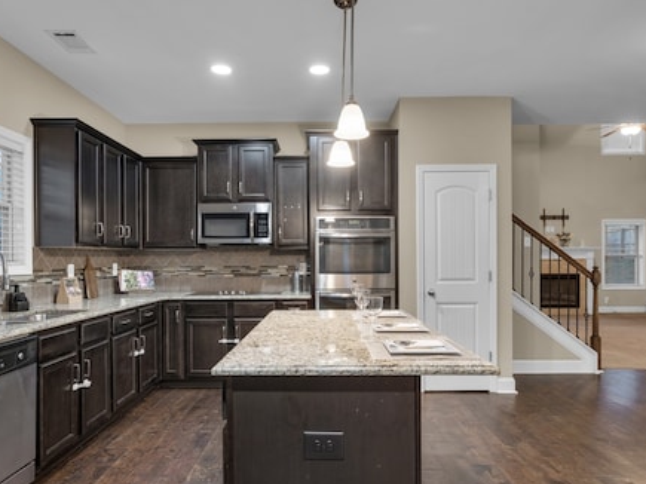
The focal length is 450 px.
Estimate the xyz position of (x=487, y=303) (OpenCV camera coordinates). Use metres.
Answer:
(1.56, 0.59, 4.27)

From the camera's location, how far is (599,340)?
5031 millimetres

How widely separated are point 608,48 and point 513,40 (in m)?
0.76

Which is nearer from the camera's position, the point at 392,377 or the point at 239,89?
the point at 392,377

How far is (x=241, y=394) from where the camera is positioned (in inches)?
58.1

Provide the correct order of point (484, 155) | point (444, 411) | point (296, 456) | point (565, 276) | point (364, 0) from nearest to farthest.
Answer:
point (296, 456) → point (364, 0) → point (444, 411) → point (484, 155) → point (565, 276)

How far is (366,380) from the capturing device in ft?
4.88

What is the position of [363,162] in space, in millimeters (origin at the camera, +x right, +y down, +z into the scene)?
(392, -774, 4477)

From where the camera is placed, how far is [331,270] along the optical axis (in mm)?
4370

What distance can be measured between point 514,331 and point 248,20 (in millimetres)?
4048

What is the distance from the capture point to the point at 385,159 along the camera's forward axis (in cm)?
450

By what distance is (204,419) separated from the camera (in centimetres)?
348

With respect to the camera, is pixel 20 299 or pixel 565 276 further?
pixel 565 276

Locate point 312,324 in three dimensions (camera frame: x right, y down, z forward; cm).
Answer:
(-6, 44, 234)

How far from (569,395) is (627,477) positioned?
5.28 ft

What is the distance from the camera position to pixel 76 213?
3494 mm

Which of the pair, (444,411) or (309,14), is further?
(444,411)

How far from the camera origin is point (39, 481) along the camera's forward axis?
97.3 inches

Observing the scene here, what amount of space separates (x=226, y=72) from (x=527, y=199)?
16.8ft

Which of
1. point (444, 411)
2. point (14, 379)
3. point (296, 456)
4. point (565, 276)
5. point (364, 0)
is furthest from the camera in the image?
point (565, 276)

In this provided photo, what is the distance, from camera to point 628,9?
290cm

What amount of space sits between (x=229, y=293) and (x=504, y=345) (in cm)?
285

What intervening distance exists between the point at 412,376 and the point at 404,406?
105 mm
